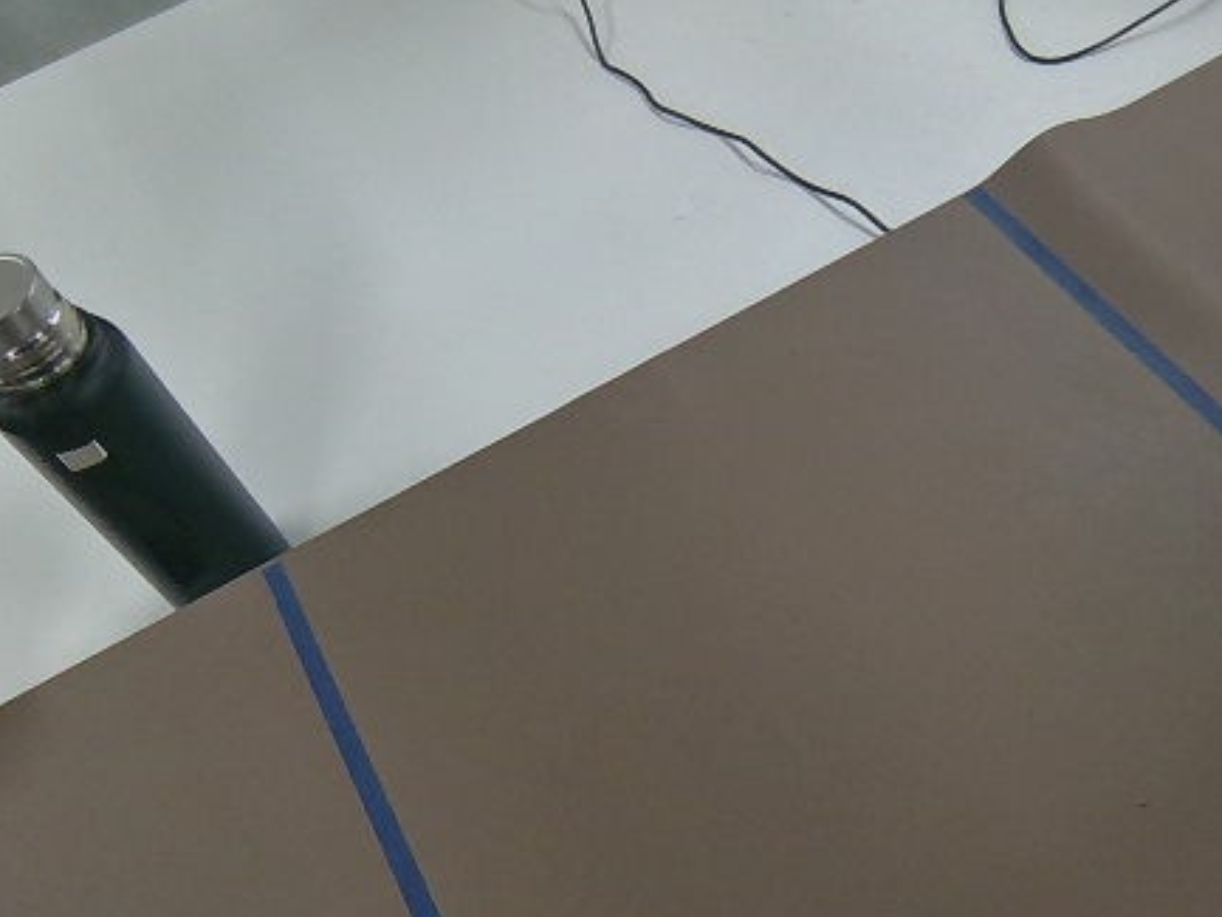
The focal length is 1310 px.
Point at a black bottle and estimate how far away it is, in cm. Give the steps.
Location: (69, 387)
Endpoints: (46, 479), (153, 379)
Size in pixels = sqrt((153 - 46)^2 + (479 - 379)^2) = 146 px
Actual size: about 6.6 cm
Depth = focal length * actual size / size in pixels = 1310 * 6.6 / 146 = 59.2 cm
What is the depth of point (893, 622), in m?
0.56
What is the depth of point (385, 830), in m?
0.54
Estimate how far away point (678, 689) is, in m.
0.56
